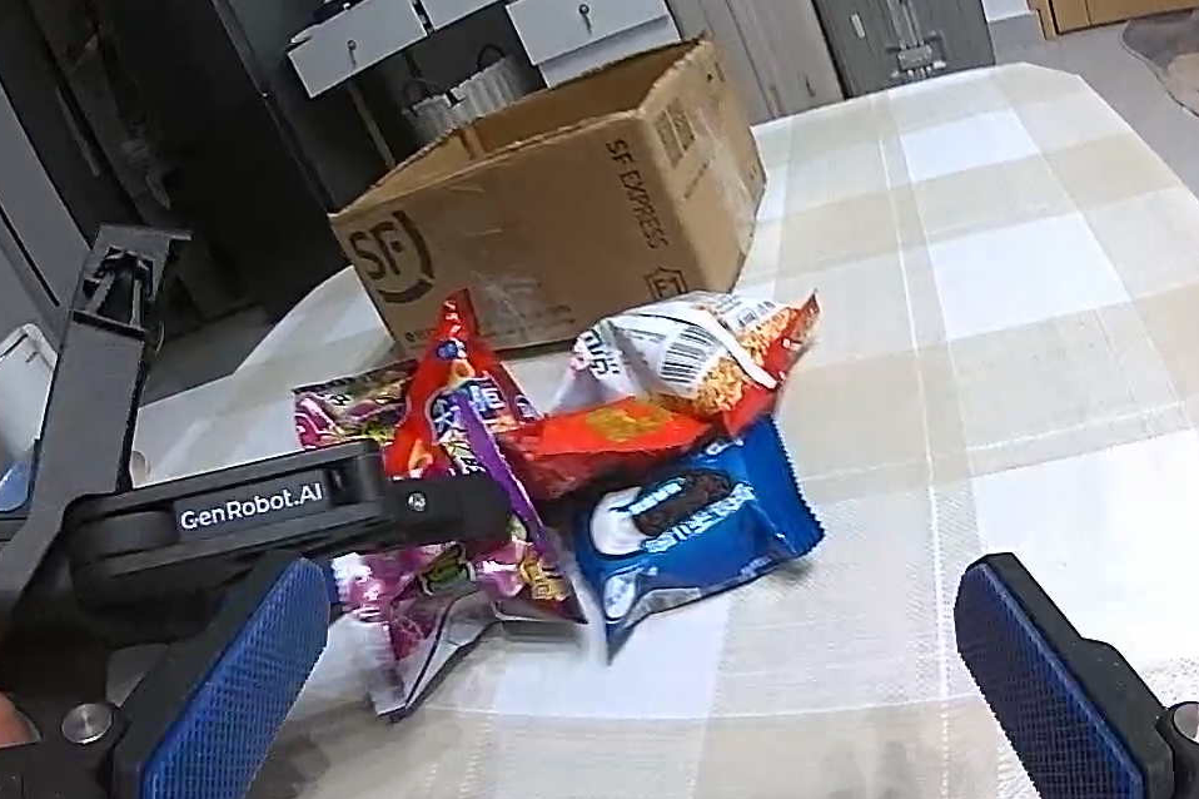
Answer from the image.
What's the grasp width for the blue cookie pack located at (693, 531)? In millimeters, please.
around 46 millimeters
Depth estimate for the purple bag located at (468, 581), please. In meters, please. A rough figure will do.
around 0.25 meters
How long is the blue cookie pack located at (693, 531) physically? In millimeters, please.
around 78 millimeters
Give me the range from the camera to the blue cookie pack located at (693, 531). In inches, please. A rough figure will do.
around 9 inches
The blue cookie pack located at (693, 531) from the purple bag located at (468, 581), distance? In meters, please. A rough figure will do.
around 0.08 meters
